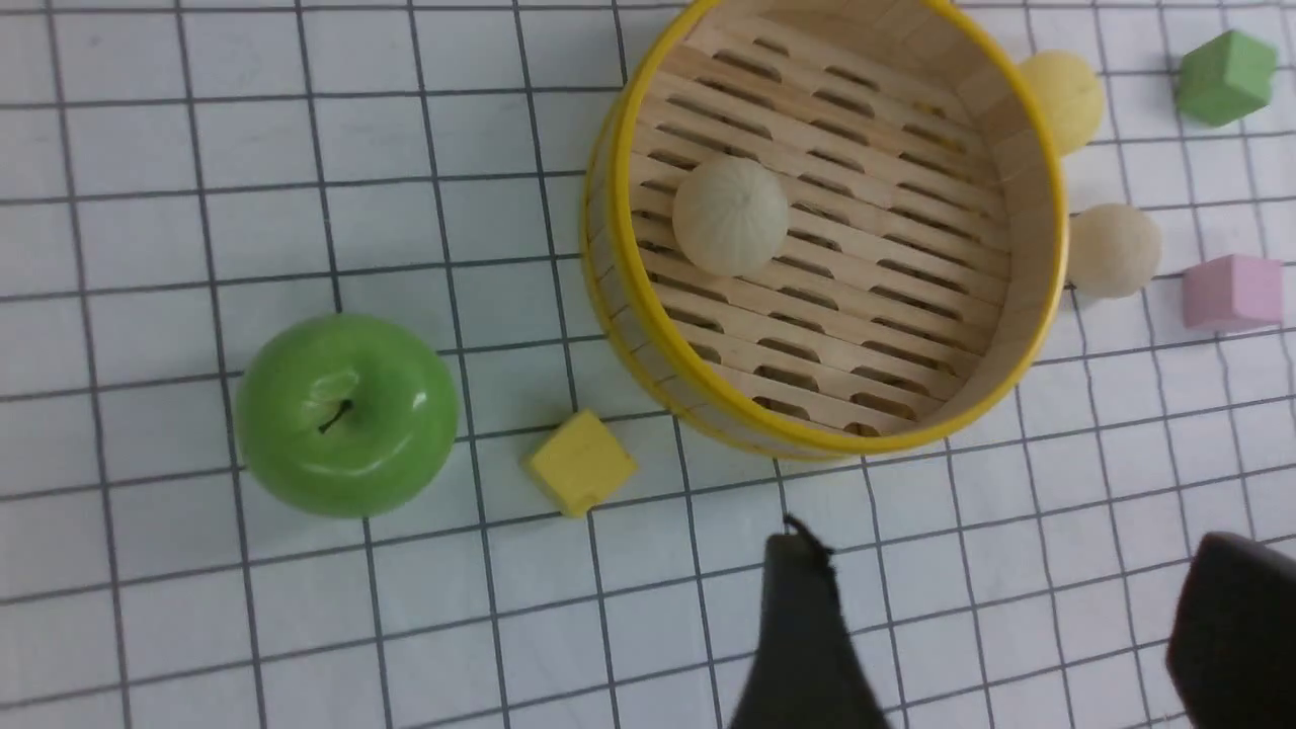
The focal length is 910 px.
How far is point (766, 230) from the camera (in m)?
0.397
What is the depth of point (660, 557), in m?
0.427
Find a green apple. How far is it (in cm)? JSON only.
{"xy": [348, 403], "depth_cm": 33.2}
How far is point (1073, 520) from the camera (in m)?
0.504
